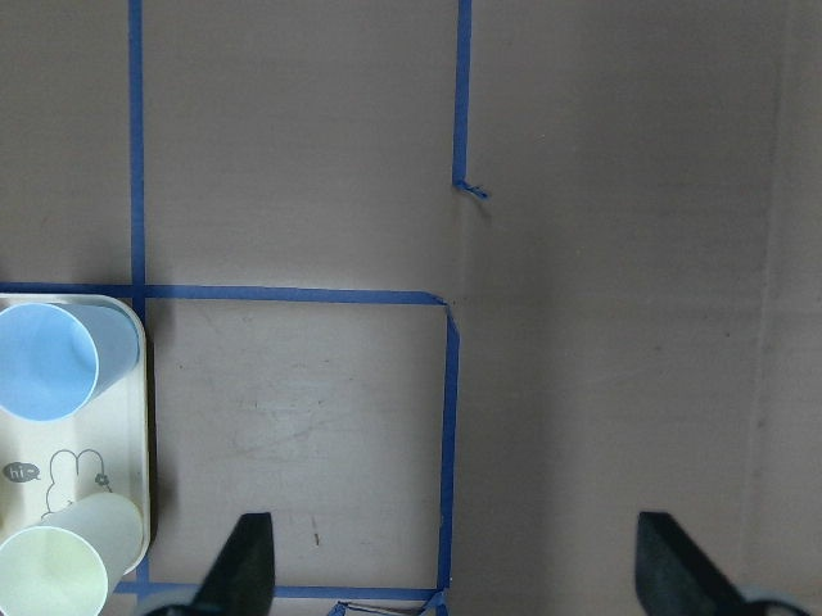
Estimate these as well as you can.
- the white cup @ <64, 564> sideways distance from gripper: 27.9 centimetres to the left.
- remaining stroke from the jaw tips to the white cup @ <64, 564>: 26.9 centimetres.
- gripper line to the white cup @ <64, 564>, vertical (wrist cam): 16.7 centimetres down.
